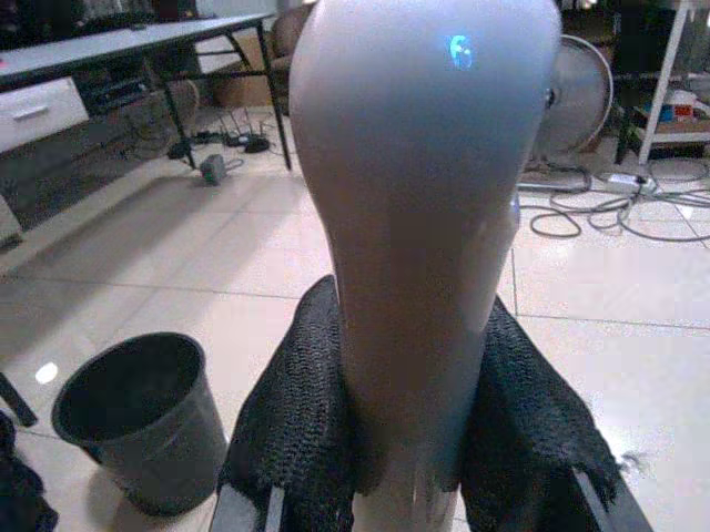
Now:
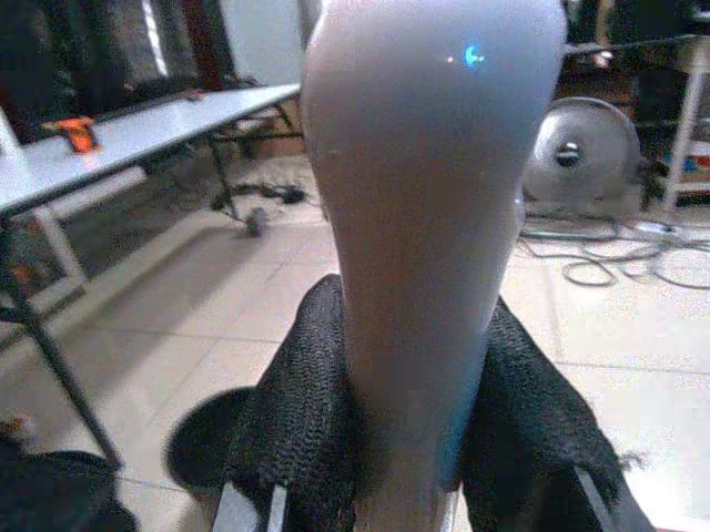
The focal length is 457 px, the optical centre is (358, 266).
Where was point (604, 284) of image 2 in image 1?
[570, 235]
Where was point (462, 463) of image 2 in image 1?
on the gripper
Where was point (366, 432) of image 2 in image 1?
on the gripper
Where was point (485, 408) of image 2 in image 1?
on the gripper
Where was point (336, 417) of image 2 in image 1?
on the gripper
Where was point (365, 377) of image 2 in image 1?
on the gripper
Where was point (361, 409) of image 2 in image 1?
on the gripper
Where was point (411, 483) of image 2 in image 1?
on the gripper
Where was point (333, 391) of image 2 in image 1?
on the gripper
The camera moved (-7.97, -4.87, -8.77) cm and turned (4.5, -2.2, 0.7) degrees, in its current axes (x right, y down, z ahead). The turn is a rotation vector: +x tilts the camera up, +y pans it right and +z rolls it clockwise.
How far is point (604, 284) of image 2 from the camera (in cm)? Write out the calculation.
In image 1: (570, 235)
Lens distortion: small
Without the rotation = (570, 235) rotated by (-4.5, 2.2, -0.7) degrees = (591, 268)
Parallax in y = 268 - 284 = -16 px
Pixels from centre = 268 - 266 = 2 px
Depth = (focal length * move down - pixels from centre * move ahead) / parallax = (457 * (-4.87) - 2 * (-8.77)) / (-16) = (-2225.59 - (-17.54)) / (-16) = -2208.05 / (-16) = 138.0 cm
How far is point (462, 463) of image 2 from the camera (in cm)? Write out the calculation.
In image 1: it moves with the camera, so can't triangulate
Estimated depth: about 7.1 cm
